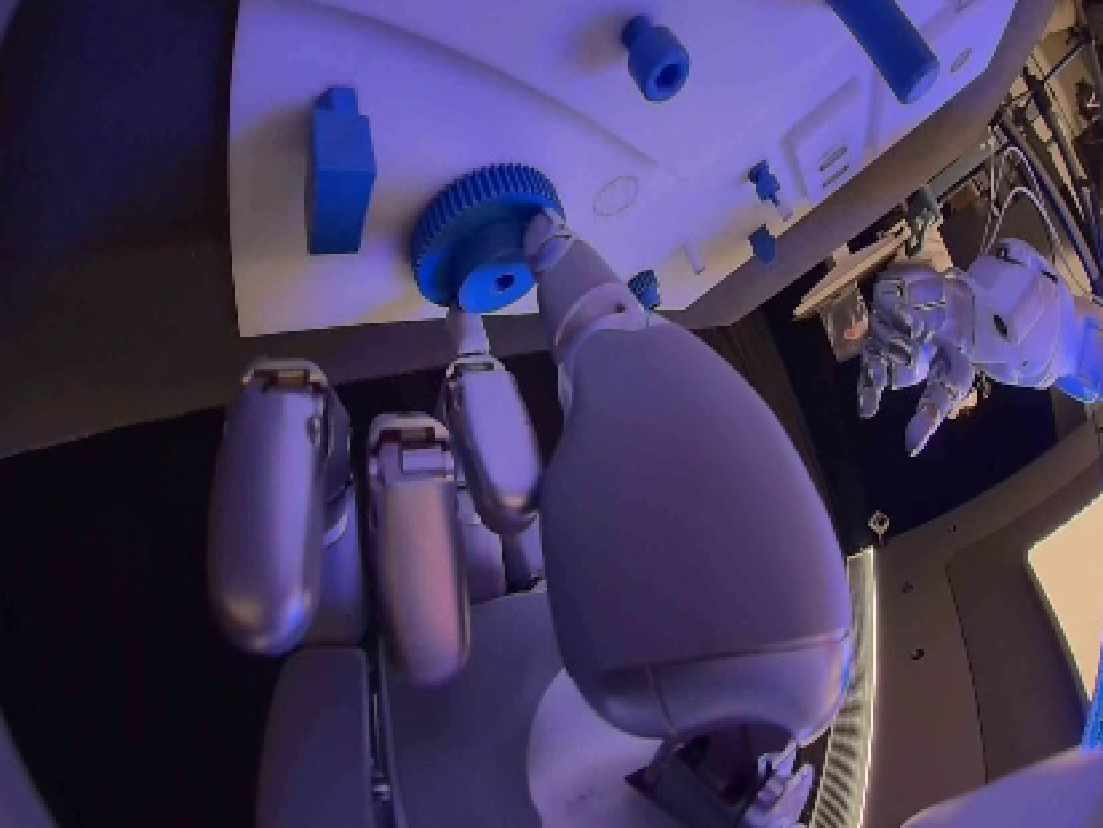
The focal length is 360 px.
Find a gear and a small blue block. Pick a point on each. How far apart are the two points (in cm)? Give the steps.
Gear: at (484, 236), depth: about 11.5 cm
Small blue block: at (340, 169), depth: about 5.6 cm
Offset across the image: about 1.7 cm
Depth offset = 11.5 - 5.6 = 5.9 cm
Total distance = sqrt(offset across the image^2 + depth offset^2) = sqrt(1.7^2 + 5.9^2) = 6.1 cm
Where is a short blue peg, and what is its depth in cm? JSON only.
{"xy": [652, 60], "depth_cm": 6.5}
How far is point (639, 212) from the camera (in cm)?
17.2
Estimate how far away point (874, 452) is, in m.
2.122
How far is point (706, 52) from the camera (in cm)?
8.4
